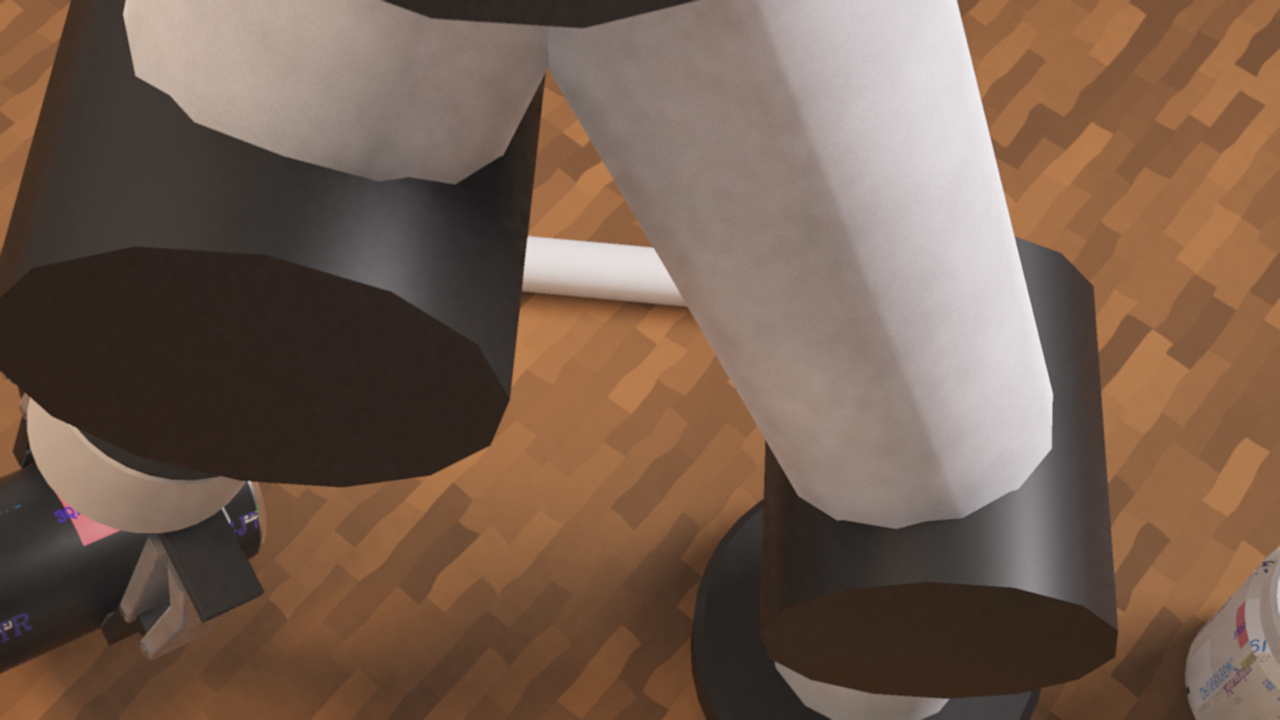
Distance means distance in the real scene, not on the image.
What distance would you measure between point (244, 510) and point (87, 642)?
0.379 feet

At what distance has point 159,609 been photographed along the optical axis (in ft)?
1.93

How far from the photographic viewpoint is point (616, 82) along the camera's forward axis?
0.31 m

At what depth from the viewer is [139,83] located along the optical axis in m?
0.33

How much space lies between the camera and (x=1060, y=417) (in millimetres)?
503

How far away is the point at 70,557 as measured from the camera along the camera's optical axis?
23.96 inches

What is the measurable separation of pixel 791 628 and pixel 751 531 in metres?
0.19

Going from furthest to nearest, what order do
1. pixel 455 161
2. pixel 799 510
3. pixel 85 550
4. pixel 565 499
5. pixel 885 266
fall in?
pixel 565 499 → pixel 85 550 → pixel 799 510 → pixel 885 266 → pixel 455 161

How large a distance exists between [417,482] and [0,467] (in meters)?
0.18

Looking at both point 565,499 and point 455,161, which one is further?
point 565,499

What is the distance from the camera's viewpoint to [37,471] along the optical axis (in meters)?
0.63

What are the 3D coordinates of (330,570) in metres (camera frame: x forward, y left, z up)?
(0.723, 0.130, -0.089)

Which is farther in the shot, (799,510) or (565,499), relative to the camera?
(565,499)

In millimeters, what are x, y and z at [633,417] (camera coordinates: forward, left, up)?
(758, 3, -25)

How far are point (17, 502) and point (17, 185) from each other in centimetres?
25.2

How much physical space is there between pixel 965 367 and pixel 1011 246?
3.4cm

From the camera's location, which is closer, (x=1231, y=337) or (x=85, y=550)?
(x=85, y=550)

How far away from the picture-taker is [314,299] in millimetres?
322

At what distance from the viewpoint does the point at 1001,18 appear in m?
0.86

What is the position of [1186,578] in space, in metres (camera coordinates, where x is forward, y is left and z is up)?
(0.726, -0.231, -0.092)

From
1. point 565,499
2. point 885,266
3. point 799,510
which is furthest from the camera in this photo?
point 565,499

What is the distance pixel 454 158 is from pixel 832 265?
0.09 metres

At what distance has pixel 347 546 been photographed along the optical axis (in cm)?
72.8
